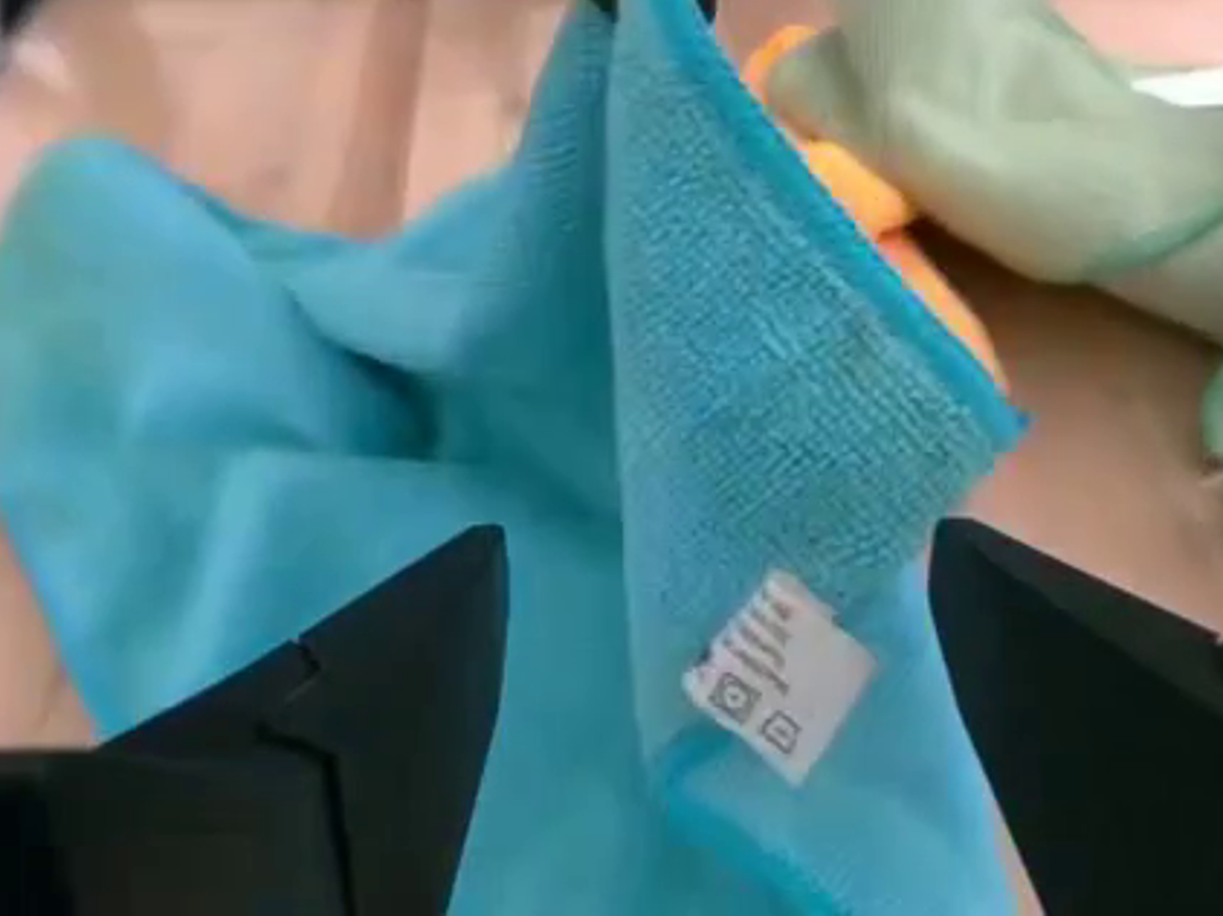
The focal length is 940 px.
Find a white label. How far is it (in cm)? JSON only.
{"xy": [754, 668], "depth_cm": 13.6}
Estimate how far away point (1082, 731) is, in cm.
7.7
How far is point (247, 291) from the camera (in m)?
0.270
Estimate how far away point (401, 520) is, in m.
0.240
